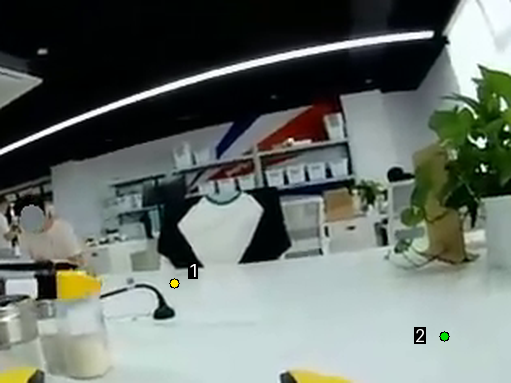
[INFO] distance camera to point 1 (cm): 89
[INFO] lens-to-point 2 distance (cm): 32
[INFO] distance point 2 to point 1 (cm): 73
